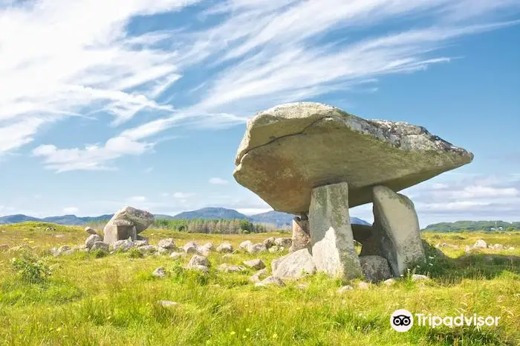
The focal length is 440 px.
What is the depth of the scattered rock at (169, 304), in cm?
750.0
